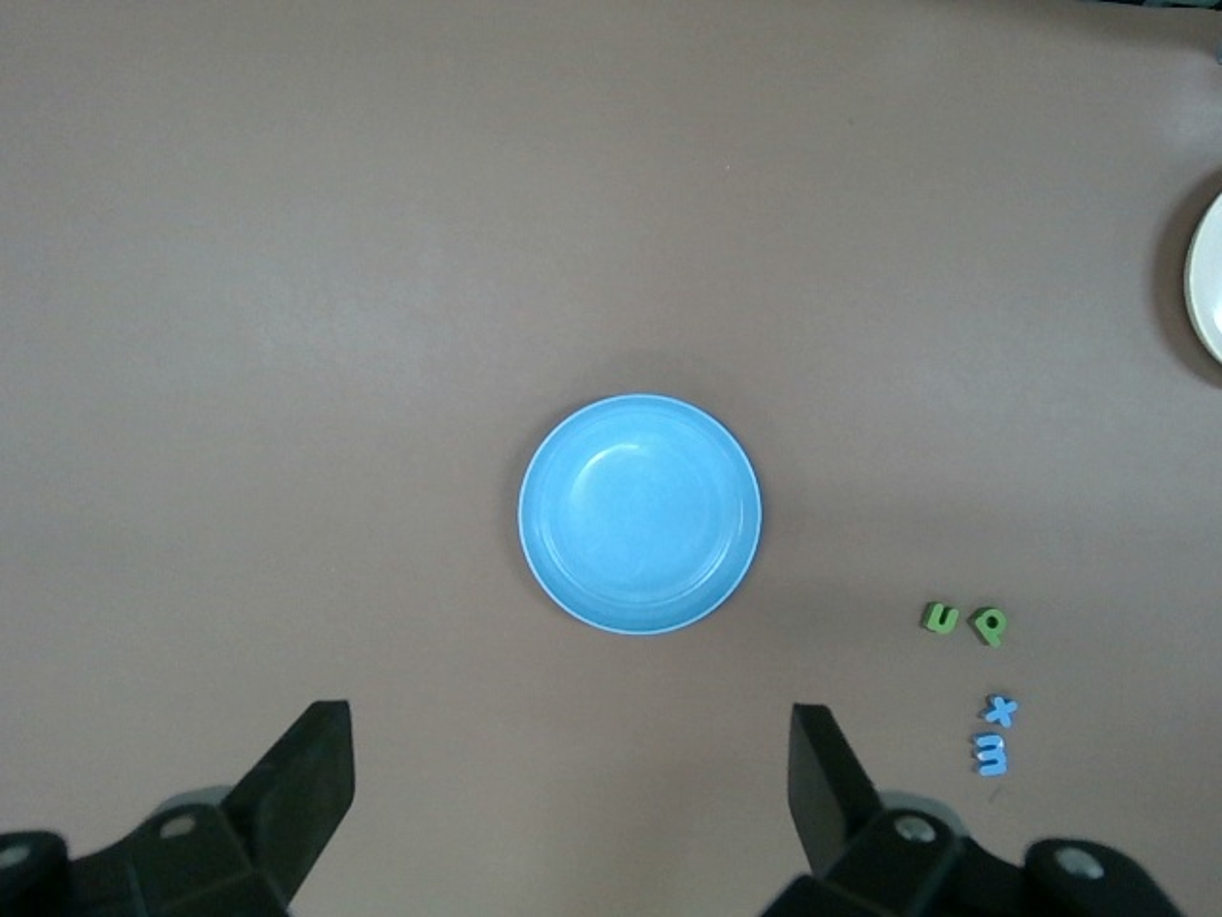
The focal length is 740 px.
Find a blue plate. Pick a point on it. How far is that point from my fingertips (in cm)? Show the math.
Where the fingertips would meet: at (570, 746), depth ≈ 16.4 cm
Blue plate: at (640, 514), depth ≈ 63.1 cm
Forward = object depth - fingertip depth = 63.1 - 16.4 = 46.7 cm
Right of the fingertips ≈ 3.0 cm
Down from the fingertips ≈ -2.1 cm
Total distance = √(forward² + right² + down²) = √(46.7² + 3.0² + (-2.1)²) = 46.8 cm
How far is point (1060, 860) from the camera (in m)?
0.10
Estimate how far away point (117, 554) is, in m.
0.63
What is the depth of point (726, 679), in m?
0.65
